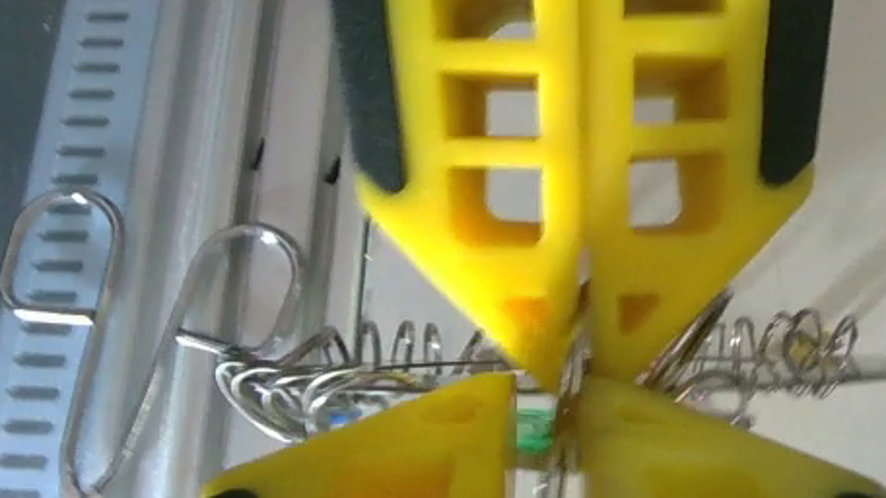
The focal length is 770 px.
the green tag at 537,430 z-depth - 9.3 cm
